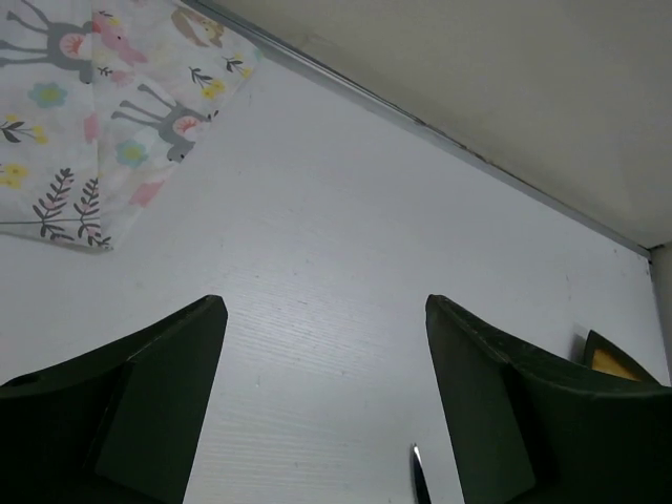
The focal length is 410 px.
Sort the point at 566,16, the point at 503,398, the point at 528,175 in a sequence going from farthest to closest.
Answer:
the point at 528,175, the point at 566,16, the point at 503,398

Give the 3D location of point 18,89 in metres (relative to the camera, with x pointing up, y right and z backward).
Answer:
(0.139, -0.266, -0.337)

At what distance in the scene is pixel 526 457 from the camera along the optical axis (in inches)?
2.76

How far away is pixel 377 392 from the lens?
418 millimetres

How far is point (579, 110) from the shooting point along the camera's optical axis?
0.541 m

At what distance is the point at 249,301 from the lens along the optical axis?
1.248ft

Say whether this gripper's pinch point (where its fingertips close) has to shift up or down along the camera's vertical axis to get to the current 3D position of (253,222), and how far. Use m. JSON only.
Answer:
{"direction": "up", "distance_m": 0.052}

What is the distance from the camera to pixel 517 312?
0.557m

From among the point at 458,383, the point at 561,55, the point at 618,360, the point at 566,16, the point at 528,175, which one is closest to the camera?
the point at 458,383

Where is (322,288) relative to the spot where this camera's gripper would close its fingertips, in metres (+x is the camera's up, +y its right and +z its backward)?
(-0.015, -0.011, -0.272)

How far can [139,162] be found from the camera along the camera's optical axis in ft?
1.208

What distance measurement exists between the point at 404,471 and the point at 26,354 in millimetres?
343

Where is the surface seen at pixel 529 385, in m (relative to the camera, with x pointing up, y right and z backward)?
(-0.022, 0.032, -0.069)

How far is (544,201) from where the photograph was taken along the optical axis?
676mm

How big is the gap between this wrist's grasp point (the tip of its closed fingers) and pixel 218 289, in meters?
0.244

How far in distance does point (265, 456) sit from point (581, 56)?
0.542 meters

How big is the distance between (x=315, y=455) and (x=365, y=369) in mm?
95

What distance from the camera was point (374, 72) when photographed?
0.526 meters

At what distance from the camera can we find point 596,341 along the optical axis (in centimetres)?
59.4

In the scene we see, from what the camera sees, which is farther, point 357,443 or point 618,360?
point 618,360

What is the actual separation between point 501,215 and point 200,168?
0.430 metres

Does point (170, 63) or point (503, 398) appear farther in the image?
point (170, 63)

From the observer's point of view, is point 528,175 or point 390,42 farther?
point 528,175

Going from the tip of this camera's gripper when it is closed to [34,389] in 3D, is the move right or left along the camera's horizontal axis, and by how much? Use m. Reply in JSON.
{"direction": "left", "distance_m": 0.044}

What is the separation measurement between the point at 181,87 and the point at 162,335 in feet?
1.246

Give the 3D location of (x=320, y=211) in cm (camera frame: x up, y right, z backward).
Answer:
(5.0, -2.0, -44.8)

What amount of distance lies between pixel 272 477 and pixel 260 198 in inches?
10.13
